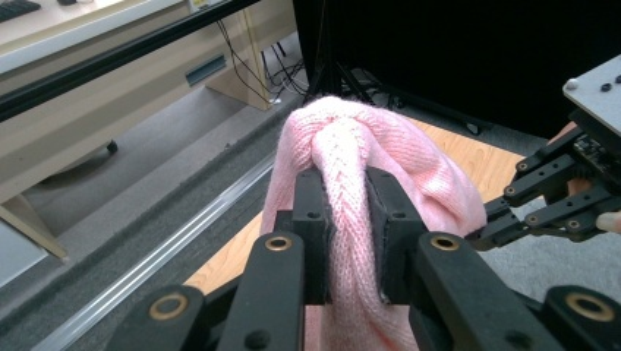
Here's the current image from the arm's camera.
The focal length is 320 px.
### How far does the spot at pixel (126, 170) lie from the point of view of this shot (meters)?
1.56

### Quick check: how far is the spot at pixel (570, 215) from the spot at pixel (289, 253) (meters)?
0.23

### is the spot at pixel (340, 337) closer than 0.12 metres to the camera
yes

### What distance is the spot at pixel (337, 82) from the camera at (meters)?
1.60

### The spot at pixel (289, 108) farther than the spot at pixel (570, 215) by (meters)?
1.57

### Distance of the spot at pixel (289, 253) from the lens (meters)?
0.07

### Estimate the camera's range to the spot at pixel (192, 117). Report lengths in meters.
1.82

